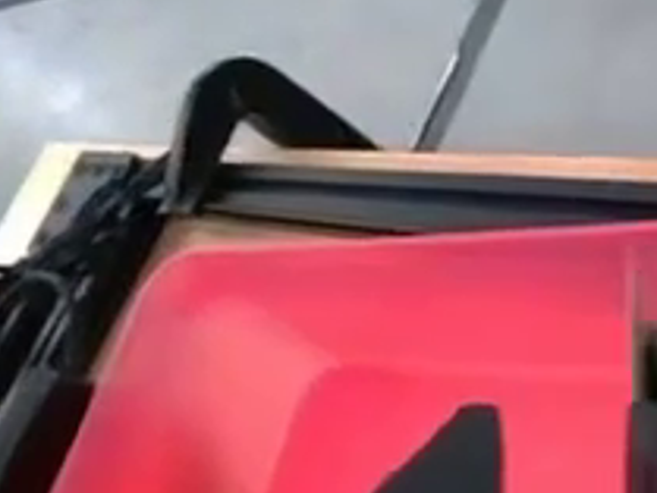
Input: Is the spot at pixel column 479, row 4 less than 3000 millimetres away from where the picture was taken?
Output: yes
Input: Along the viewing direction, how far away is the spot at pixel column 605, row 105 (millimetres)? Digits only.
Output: 1558
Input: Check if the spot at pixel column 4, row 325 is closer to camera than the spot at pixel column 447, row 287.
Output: no
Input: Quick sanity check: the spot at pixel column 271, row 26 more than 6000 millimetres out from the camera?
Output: no
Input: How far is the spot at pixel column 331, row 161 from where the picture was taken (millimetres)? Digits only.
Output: 394
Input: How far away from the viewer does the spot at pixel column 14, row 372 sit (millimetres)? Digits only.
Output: 449
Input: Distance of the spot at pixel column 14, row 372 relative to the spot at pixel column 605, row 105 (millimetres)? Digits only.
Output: 1274
